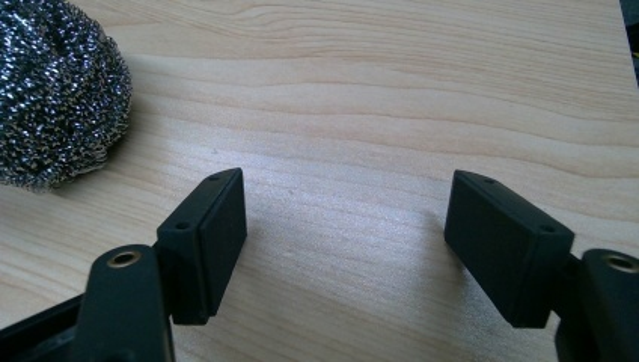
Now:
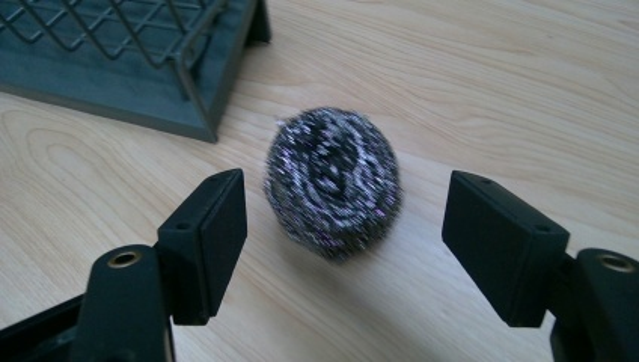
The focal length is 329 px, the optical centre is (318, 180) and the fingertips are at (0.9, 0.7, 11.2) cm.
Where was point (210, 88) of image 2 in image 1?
out of view
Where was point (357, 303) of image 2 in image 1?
[89, 237]
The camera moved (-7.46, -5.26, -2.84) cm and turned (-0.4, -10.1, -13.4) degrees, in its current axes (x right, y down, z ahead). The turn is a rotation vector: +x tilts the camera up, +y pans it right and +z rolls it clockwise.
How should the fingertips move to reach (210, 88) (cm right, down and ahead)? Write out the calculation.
Same point in image 1: out of view, so can't triangulate
Depth by eye ≈ 18.3 cm
Right of the camera = (x − centre x) × depth ÷ focal length = (210 − 318) × 18.3 ÷ 329 = -6.0 cm
Down from the camera = (y − centre y) × depth ÷ focal length = (88 − 180) × 18.3 ÷ 329 = -5.1 cm
From the fingertips = (right, down, depth) − fingertips = (-6.0, -5.1, 18.3) − (0.9, 0.7, 11.2) = (-6.9, -5.8, 7.1) cm
Between the fingers? no
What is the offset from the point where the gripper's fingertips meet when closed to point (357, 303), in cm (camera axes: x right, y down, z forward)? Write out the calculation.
Same point in image 1: (89, 237)
Lens distortion: small
Corrected for the turn = (89, 237) rotated by (0.4, 10.1, 13.4) degrees = (160, 186)
Disparity in x = 160 − 357 = -197 px
Pixels from centre = 160 − 318 = -158 px
Depth = (focal length × move right − pixels from centre × move ahead) ÷ disparity = (329 × (-7.46) − (-158) × (-2.84)) ÷ (-197) = (-2454.34 − 448.72) ÷ (-197) = -2903.06 ÷ (-197) = 14.7 cm
Right of the camera = (x − centre x) × depth ÷ focal length = (357 − 318) × 14.7 ÷ 329 = 1.7 cm
Down from the camera = (y − centre y) × depth ÷ focal length = (303 − 180) × 14.7 ÷ 329 = 5.5 cm
From the fingertips = (right, down, depth) − fingertips = (1.7, 5.5, 14.7) − (0.9, 0.7, 11.2) = (0.8, 4.8, 3.5) cm
Between the fingers? no
